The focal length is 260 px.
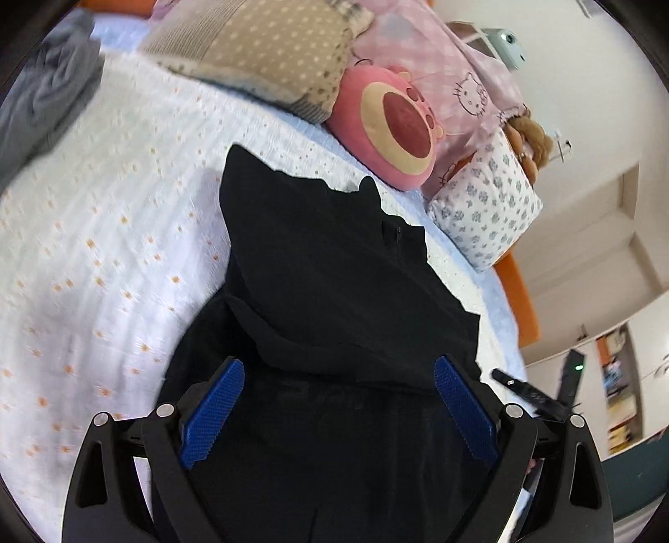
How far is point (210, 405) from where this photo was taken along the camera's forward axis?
0.075 meters

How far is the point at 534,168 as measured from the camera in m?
0.804

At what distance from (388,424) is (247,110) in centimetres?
43.6

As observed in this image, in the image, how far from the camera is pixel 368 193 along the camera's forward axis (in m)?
0.371

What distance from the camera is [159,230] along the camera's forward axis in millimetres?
171

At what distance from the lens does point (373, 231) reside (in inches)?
13.96

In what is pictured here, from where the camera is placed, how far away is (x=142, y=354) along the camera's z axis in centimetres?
12.9

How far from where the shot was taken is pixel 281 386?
165 mm

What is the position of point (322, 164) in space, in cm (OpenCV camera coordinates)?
(-2.5, -19.6, 37.2)

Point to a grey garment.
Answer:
(41, 96)

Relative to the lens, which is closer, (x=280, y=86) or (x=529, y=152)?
(x=280, y=86)

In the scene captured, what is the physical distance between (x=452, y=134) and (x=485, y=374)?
72.4cm

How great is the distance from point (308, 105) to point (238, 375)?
46.6 cm

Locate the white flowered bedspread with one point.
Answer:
[104, 251]

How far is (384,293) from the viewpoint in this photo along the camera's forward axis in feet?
0.948

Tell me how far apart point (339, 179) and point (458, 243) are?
587 mm

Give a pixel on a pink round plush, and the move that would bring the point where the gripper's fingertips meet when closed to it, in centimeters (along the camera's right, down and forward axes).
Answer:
(397, 134), offset (12.6, -35.9, 32.8)

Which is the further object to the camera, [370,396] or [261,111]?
[261,111]

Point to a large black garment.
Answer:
(334, 293)

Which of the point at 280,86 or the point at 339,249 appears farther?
the point at 280,86

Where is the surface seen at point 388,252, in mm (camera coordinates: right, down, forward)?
(76, -54, 379)
